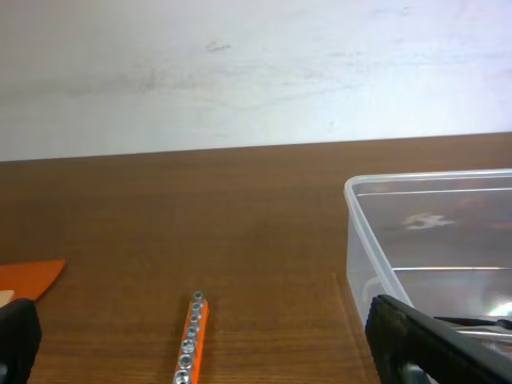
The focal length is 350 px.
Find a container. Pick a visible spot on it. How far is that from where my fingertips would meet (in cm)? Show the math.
Where the fingertips would meet: pixel (202, 315), depth ≈ 9.5 cm
Container: pixel (447, 240), depth ≈ 31.7 cm
Forward = object depth - fingertip depth = 31.7 - 9.5 = 22.2 cm
Right of the fingertips ≈ 22.4 cm
Down from the fingertips ≈ 1.0 cm
Total distance = √(forward² + right² + down²) = √(22.2² + 22.4² + 1.0²) = 31.6 cm
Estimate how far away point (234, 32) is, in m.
0.54
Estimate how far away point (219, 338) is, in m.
0.28
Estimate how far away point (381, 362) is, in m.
0.09
